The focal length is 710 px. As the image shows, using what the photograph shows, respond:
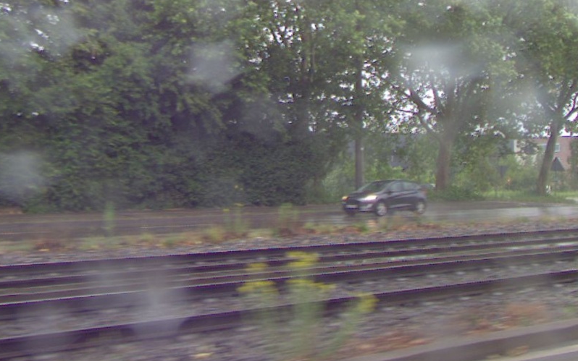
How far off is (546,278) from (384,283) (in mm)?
2260

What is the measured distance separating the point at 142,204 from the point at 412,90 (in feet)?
69.9

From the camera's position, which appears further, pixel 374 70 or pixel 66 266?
pixel 374 70

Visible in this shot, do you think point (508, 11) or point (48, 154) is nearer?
point (48, 154)

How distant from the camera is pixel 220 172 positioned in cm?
3167

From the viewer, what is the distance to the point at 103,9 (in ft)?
96.5

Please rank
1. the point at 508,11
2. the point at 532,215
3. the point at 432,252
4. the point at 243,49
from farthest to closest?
the point at 508,11 > the point at 243,49 > the point at 532,215 > the point at 432,252

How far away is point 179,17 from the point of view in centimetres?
2815

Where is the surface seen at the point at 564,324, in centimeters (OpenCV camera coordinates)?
(234, 120, 671)

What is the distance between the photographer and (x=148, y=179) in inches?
1175

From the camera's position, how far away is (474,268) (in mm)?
11358

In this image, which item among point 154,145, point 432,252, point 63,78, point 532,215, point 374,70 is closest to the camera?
point 432,252

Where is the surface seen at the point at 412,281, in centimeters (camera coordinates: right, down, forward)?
(159, 130, 997)

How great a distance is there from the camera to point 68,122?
26.8 meters

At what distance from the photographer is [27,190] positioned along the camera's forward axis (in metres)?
25.9

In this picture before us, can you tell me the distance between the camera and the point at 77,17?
30.2 m

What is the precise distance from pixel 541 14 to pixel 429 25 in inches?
205

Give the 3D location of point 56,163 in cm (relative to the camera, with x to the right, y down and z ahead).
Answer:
(-900, -61, 2668)

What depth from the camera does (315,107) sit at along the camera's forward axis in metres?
40.3

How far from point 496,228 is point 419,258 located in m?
7.40

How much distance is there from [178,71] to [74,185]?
6.18 meters

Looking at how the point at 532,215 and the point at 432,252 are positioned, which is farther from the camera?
the point at 532,215

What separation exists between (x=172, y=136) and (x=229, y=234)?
16723 mm
